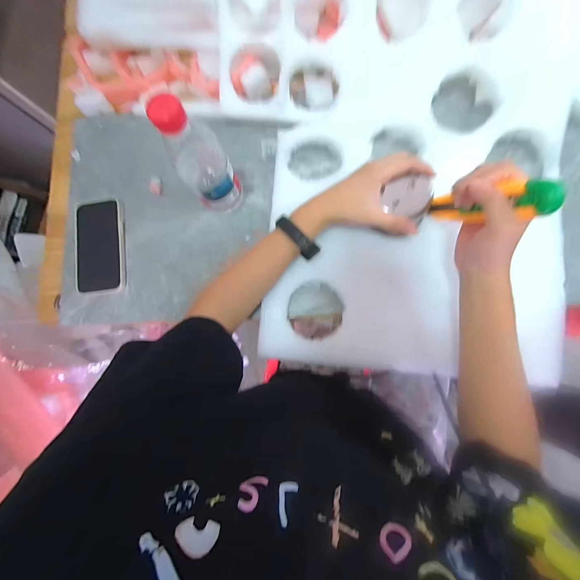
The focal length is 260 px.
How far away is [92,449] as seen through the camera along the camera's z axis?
0.631 ft

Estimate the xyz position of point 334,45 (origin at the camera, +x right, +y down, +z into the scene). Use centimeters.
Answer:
(6.1, -33.7, 35.6)

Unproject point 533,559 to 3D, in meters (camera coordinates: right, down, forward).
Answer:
(0.172, 0.189, 0.190)

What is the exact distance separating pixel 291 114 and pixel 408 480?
1.670ft

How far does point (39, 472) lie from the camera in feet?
0.508

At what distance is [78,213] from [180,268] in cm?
20.2

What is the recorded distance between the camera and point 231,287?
32.9 centimetres

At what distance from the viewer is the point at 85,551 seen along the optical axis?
7.81 inches

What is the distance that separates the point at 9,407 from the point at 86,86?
1.076 m

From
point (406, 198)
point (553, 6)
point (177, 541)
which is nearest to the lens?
point (177, 541)

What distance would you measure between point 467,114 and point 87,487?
600mm

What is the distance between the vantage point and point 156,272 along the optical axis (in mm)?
397

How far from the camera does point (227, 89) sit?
1.246 ft

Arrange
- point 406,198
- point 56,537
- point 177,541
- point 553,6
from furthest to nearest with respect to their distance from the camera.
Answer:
point 553,6
point 406,198
point 56,537
point 177,541

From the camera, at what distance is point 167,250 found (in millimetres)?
392

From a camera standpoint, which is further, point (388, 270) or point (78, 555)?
point (388, 270)

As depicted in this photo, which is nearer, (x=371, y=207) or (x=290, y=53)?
(x=371, y=207)

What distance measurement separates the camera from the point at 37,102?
63.3cm

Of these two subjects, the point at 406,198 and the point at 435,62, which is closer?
the point at 406,198

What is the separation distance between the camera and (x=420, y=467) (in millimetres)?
328

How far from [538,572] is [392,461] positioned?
16.3cm

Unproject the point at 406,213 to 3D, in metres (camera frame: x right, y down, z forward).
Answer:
(0.138, -0.092, 0.313)

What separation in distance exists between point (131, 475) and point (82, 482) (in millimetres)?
52
